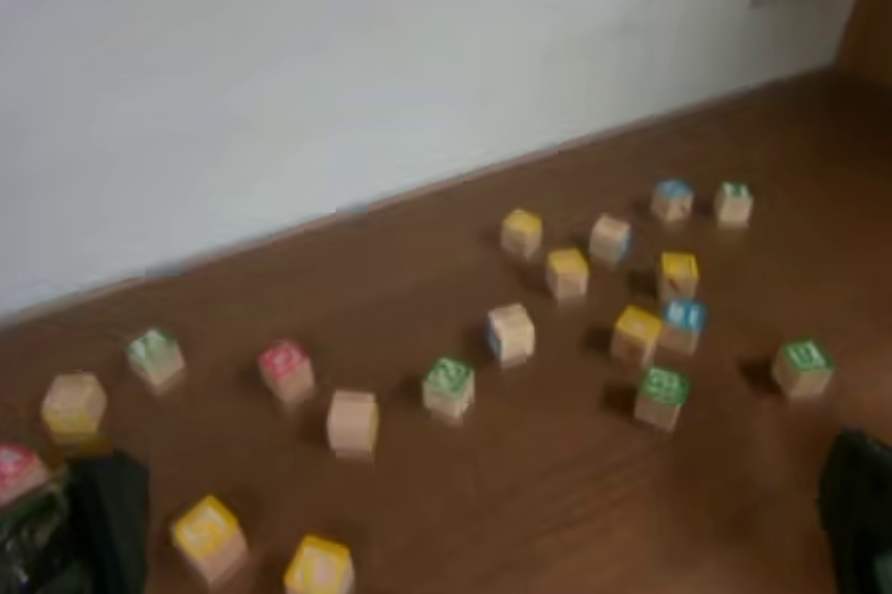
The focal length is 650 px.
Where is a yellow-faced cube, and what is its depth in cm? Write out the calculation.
Position in the image: (636, 330)
Endpoints: (627, 360), (643, 313)
Size in pixels = sqrt((643 - 627)^2 + (360 - 313)^2) = 50 px
Real size ≈ 4.2 cm
Depth = focal length * real size / size in pixels = 650 * 4.2 / 50 = 54.6 cm
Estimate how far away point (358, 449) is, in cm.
48.0
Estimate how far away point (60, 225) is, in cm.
56.9
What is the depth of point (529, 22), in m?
0.697
